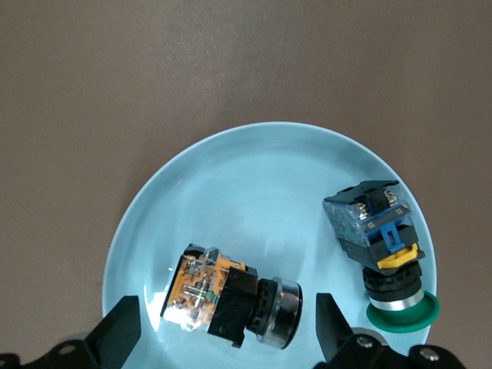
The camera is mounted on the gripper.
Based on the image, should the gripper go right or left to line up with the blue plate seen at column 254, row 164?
Right.
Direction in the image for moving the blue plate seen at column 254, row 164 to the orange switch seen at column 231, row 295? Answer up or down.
Down.
